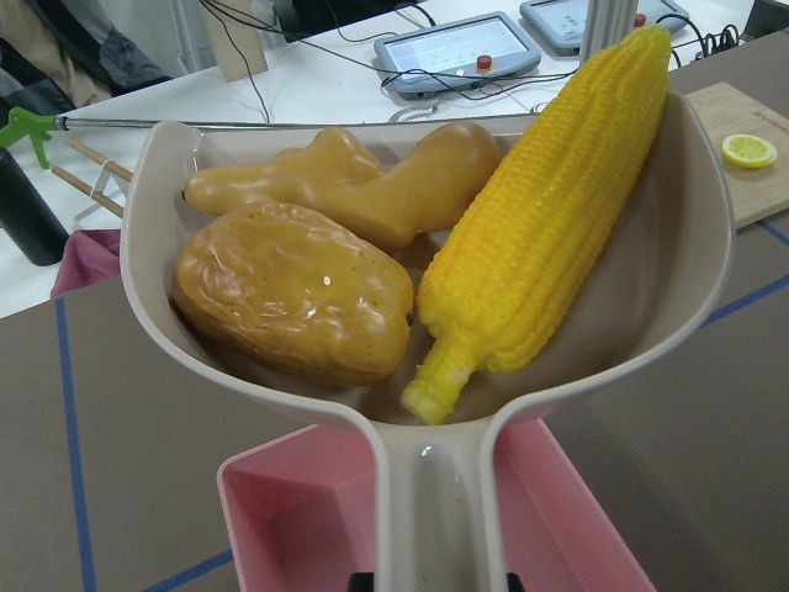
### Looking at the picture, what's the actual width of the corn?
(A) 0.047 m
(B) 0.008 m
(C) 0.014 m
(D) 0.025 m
(A) 0.047 m

